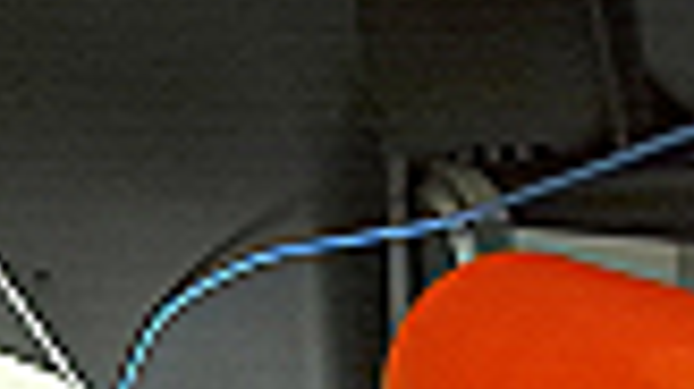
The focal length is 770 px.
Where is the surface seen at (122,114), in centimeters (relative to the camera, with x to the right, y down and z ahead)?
(-11.9, -4.3, 39.8)

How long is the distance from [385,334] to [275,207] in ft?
0.287

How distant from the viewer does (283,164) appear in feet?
1.366

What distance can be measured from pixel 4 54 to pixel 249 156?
139mm

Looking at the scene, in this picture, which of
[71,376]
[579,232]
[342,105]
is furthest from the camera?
[342,105]

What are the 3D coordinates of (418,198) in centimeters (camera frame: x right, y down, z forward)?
(3.4, 0.2, 38.0)

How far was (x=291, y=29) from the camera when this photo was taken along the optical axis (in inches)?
16.82

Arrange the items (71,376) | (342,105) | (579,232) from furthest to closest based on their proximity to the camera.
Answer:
(342,105), (71,376), (579,232)

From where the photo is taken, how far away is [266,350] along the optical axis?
1.323ft

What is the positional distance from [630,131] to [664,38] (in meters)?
0.065

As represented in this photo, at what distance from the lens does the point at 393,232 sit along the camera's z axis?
0.370 m

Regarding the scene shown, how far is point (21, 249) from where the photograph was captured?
37.7 cm

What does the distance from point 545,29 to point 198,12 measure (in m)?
0.238

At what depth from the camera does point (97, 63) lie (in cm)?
39.7

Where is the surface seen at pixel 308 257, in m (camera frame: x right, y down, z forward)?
(-0.021, 0.034, 0.413)

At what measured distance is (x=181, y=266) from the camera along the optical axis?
396mm

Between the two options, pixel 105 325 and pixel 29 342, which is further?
pixel 29 342

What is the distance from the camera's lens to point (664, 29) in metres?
0.514

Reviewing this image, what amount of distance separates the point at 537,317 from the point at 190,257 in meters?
0.273

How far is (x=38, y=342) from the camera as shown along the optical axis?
454 mm

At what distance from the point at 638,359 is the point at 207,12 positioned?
33.8 centimetres

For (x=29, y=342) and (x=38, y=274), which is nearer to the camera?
(x=38, y=274)

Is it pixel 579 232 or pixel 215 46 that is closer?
pixel 579 232
